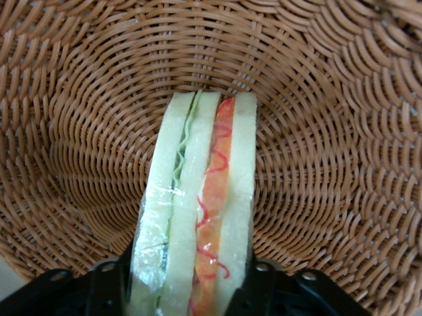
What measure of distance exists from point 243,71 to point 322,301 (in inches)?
4.73

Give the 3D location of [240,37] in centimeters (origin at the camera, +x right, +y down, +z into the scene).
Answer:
(1.5, -7.0, 14.3)

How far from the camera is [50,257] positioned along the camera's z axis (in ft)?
0.659

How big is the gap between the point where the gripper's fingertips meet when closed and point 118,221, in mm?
77

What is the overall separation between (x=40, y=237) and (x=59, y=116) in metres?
0.096

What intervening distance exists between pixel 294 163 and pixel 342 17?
0.279ft

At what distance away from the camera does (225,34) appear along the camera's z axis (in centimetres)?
14.3

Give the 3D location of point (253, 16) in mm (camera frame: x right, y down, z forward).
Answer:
(22, -79, 137)

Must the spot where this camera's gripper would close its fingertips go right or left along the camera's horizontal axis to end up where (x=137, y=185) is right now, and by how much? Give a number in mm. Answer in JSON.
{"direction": "left", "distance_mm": 45}

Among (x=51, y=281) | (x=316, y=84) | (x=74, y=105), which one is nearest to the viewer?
(x=51, y=281)

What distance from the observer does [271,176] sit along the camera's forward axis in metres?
0.173

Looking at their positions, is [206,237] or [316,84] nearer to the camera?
[206,237]

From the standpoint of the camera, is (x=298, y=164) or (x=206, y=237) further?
(x=298, y=164)

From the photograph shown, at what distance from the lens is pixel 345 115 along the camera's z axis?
151 millimetres

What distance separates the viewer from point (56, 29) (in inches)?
5.67

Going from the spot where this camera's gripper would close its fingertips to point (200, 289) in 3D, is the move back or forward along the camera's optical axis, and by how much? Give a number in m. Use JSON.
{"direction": "back", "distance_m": 0.059}

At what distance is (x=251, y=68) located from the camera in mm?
150

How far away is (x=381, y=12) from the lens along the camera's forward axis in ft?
0.331

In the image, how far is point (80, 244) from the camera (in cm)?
21.5

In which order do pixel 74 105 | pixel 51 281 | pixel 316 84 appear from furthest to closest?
pixel 74 105 > pixel 316 84 > pixel 51 281

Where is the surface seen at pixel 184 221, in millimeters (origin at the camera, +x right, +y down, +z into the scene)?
(-12, 26, 110)

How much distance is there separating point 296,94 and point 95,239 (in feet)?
0.650

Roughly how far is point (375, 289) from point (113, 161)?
0.627ft

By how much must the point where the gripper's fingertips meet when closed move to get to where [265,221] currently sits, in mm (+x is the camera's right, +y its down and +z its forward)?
(51, -9, 25)

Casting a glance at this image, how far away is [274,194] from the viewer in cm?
18.0

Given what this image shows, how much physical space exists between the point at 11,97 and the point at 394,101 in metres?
0.213

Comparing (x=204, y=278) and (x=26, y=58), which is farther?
(x=26, y=58)
